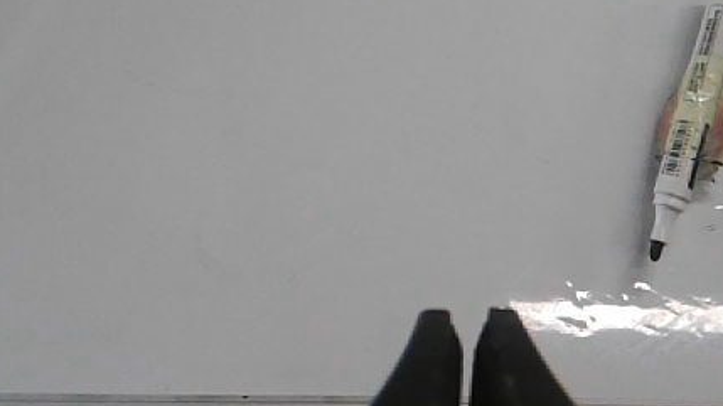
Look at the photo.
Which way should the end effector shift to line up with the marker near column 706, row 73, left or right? Pretty sure it's right.
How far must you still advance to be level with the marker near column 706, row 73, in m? Roughly 0.225 m.
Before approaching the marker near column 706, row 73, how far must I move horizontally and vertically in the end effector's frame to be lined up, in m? Shift 0.099 m to the right and 0.023 m down.
